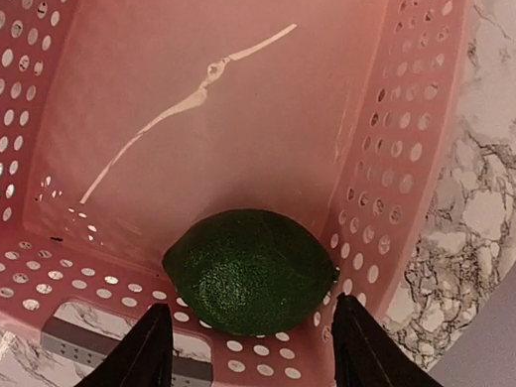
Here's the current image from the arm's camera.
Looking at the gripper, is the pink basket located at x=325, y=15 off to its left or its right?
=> right
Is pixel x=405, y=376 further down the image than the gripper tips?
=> yes
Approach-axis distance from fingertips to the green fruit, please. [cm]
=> 4.5
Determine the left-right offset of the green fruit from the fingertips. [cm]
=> 0.2 to the right
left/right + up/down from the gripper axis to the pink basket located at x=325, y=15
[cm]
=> 5.0 to the right / 7.4 up
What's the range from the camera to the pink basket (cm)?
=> 20.0
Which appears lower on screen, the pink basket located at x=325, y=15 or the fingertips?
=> the fingertips
